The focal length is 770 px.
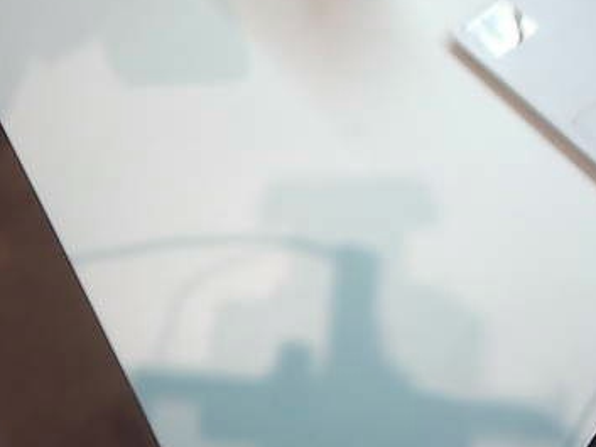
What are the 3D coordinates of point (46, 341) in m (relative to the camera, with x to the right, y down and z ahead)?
(-0.441, 0.207, 1.351)

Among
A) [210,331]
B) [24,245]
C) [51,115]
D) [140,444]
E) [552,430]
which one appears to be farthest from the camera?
[24,245]

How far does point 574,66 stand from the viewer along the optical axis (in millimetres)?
410

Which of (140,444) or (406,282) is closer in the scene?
(406,282)

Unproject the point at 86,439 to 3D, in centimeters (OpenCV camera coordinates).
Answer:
(-34.2, 35.0, 125.6)

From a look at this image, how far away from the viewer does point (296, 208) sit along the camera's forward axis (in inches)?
16.56

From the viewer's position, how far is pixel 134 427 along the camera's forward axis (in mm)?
1244

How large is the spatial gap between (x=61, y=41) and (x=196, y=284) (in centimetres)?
21.8

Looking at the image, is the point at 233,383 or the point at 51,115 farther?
the point at 51,115

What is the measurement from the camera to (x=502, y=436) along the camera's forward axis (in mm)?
346

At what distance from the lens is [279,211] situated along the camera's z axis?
42.2 centimetres

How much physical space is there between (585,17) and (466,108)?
0.08 metres

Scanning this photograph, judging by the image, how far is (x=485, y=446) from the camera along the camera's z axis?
346 millimetres

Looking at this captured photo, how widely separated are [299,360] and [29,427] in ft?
3.43

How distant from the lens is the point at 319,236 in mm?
409

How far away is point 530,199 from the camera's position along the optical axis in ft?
1.28

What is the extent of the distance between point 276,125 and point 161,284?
11.3 centimetres

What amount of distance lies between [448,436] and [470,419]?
0.041ft

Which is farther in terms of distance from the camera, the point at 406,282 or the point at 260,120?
the point at 260,120

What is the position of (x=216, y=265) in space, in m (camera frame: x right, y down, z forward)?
(-0.044, 0.023, 0.417)

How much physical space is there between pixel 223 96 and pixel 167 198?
73 mm

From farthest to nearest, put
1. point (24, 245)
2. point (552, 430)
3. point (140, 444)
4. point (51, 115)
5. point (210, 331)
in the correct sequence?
point (24, 245) → point (140, 444) → point (51, 115) → point (210, 331) → point (552, 430)

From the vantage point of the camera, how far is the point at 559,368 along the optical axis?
0.35 metres
